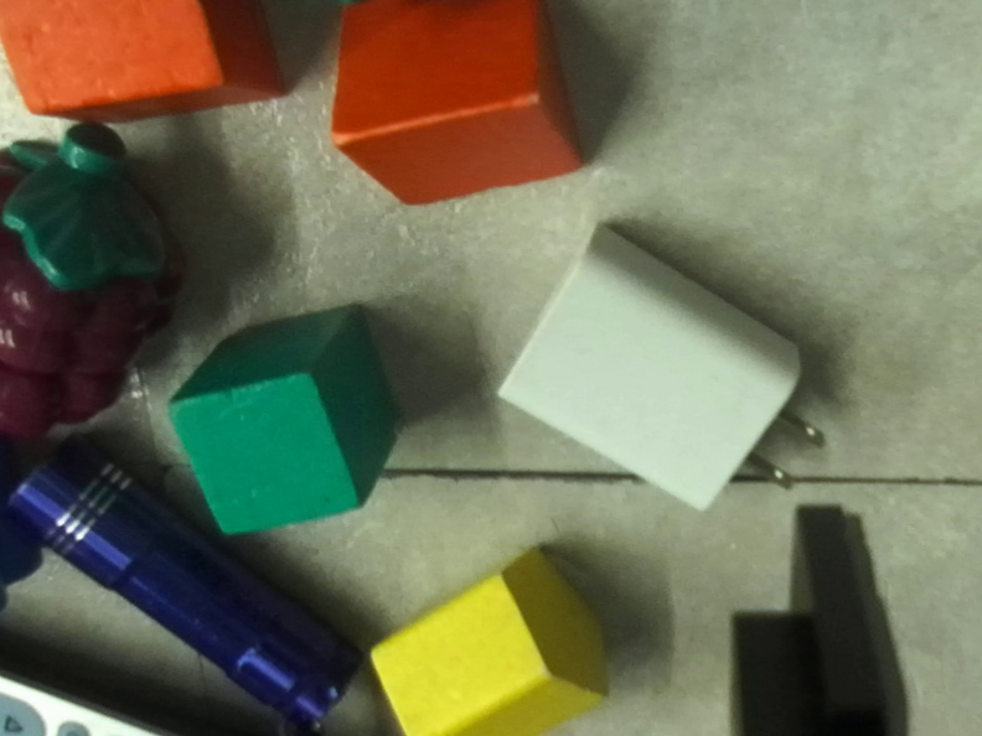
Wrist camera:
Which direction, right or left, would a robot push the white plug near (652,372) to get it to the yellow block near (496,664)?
left
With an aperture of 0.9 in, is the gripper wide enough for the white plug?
no
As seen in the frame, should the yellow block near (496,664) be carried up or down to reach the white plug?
up
